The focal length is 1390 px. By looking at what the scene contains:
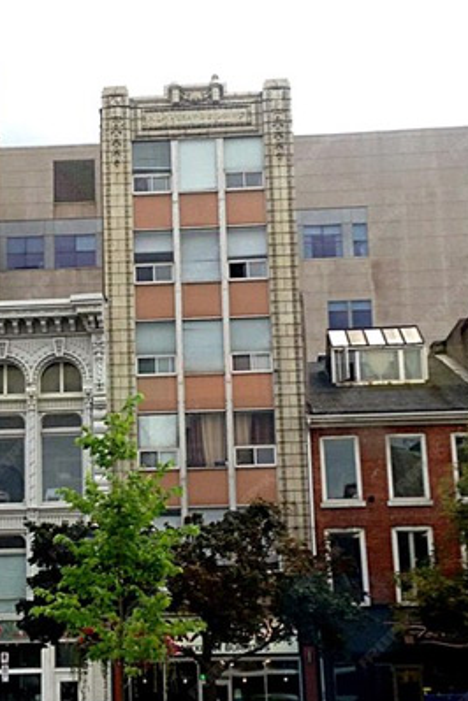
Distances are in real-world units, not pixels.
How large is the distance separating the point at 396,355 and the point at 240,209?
26.5 feet

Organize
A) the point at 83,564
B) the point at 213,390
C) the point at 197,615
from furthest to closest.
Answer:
1. the point at 213,390
2. the point at 197,615
3. the point at 83,564

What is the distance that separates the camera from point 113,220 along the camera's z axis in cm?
5006

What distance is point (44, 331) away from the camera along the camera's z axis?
48.5 m

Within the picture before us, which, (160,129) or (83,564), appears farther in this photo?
(160,129)

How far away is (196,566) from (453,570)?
971cm

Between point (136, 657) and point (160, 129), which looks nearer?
point (136, 657)

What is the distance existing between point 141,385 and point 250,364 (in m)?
3.95

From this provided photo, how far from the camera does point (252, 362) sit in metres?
49.4

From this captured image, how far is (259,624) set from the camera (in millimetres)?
41151

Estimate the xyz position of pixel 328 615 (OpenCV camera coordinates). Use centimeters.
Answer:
(280, 789, 4127)

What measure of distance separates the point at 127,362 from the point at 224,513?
6.82 metres

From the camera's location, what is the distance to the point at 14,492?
47637 mm

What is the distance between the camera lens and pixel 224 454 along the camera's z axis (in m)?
48.7

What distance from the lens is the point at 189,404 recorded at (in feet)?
161

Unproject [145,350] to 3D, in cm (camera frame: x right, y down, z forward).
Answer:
(-317, 0, 4948)

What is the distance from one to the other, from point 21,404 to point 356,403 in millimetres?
11803

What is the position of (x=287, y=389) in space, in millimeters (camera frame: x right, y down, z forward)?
(1895, 1366, 48982)

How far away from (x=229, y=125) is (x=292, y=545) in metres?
16.5

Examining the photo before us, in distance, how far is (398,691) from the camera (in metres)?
45.5

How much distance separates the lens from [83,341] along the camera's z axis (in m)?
48.6

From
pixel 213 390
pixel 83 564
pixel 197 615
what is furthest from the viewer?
pixel 213 390
